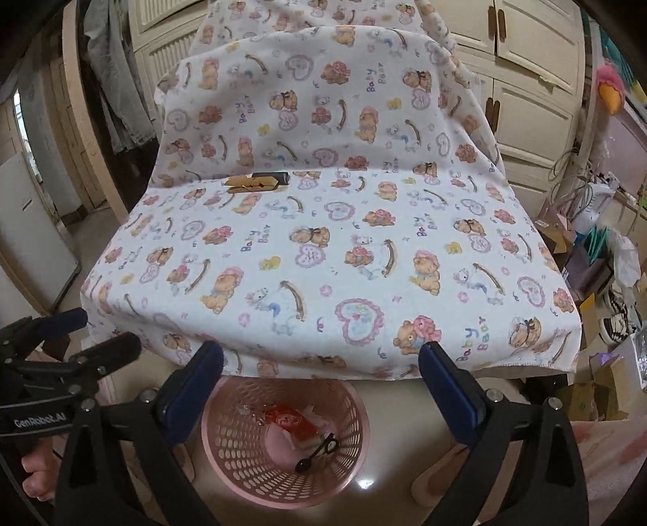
In terms of distance to the camera, between the spot at pixel <299, 109> and the spot at pixel <309, 415> the larger belongs to the spot at pixel <309, 415>.
The spot at pixel <223, 428> appears at a camera distance of 32.5 centimeters.
The camera depth at the spot at pixel <322, 104> is 24.6 centimeters.
Comparing how far the spot at pixel <361, 365> and the spot at pixel <374, 435> are from the camera, the nearer is the spot at pixel <361, 365>.
Along the camera's viewing axis, the spot at pixel <464, 375> is 7.7 centimeters out.
